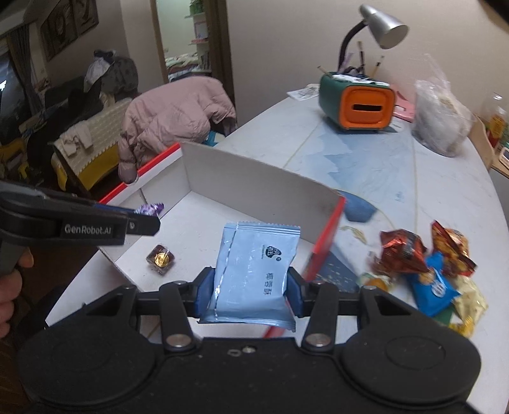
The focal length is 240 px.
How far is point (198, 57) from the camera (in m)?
2.722
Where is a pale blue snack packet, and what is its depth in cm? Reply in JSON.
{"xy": [254, 271], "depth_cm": 13.9}
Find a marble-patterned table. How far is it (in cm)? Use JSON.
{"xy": [445, 191], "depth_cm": 41.1}
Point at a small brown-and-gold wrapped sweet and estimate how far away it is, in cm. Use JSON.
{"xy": [161, 258], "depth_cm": 31.2}
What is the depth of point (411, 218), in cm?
36.5
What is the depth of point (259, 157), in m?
0.513
